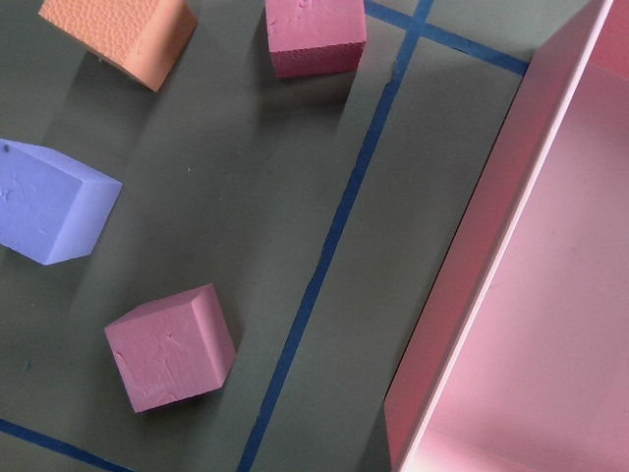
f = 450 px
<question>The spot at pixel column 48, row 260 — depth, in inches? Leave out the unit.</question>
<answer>11.3</answer>
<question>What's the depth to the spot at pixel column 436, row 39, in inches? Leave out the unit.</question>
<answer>13.0</answer>
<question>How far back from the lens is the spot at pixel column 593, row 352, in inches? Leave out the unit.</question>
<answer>13.5</answer>
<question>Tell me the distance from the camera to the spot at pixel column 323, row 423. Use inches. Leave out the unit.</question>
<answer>13.8</answer>
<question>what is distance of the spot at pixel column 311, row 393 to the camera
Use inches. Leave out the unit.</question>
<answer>13.7</answer>
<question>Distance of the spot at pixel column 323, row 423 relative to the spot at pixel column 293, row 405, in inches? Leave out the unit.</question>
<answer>1.1</answer>
